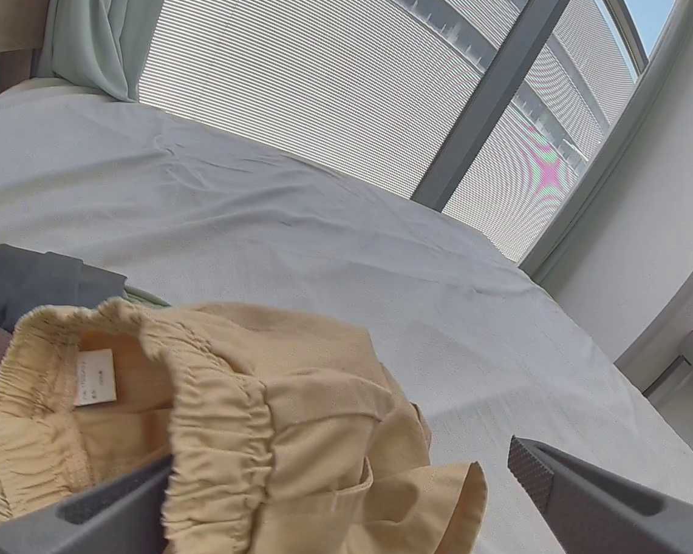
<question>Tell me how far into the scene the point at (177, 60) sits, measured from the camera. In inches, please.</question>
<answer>31.1</answer>
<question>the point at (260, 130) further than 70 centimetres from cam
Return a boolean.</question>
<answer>true</answer>
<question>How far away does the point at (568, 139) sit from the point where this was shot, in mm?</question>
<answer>1502</answer>
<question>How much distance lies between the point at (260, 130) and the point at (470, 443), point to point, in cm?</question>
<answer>111.9</answer>
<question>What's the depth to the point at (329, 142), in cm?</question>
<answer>118.6</answer>
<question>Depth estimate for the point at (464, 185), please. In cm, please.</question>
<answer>145.8</answer>
